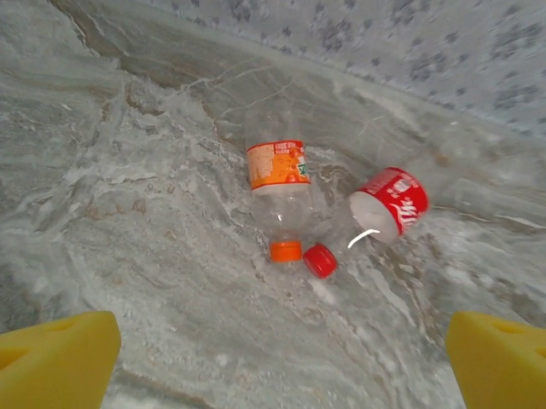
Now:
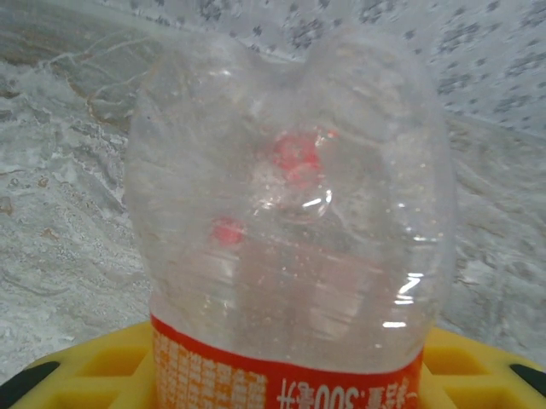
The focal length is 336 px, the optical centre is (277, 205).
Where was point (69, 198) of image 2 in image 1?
[189, 206]
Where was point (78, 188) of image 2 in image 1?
[196, 198]
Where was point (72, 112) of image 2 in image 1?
[201, 131]
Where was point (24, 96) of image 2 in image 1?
[166, 114]
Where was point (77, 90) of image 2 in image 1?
[207, 111]
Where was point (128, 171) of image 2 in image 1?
[240, 188]
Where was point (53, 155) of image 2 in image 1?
[181, 167]
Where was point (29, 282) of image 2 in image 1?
[149, 274]
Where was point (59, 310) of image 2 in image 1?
[168, 303]
